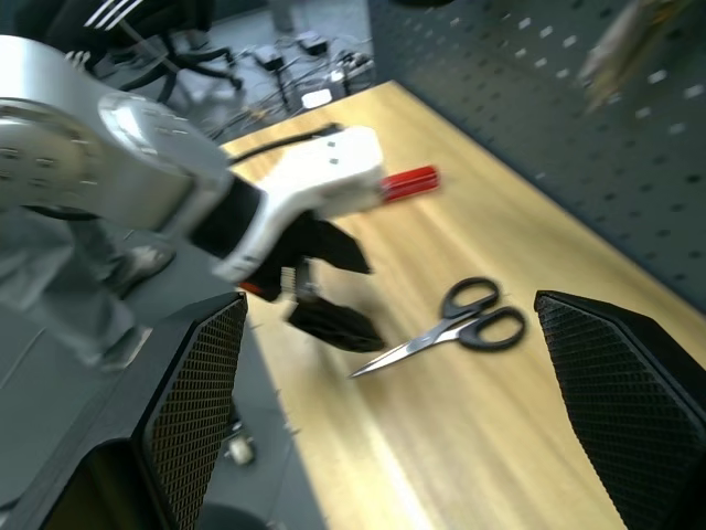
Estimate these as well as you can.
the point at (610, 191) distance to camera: 362 mm
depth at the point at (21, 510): 50 mm
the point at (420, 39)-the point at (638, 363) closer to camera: the point at (638, 363)
